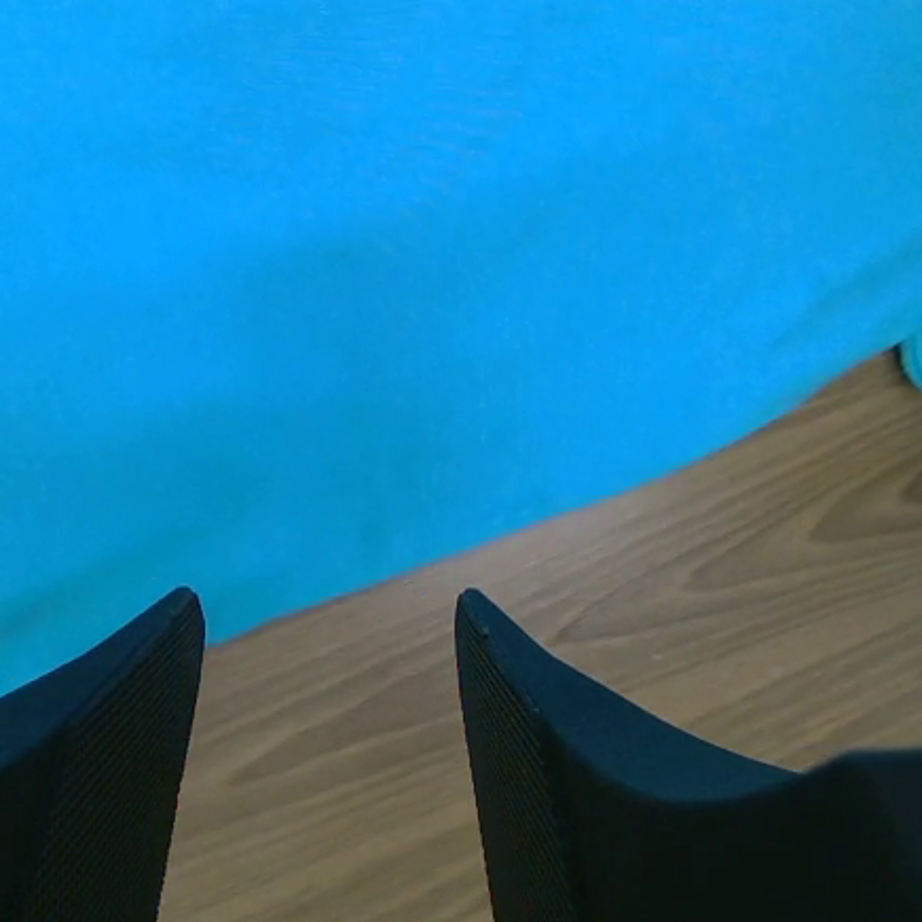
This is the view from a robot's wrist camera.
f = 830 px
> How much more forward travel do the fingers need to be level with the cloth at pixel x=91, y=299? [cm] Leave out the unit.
7.9
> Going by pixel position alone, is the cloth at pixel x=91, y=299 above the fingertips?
yes
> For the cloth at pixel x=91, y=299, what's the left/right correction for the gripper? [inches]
left: 2.2
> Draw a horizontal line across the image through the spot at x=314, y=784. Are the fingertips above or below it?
above
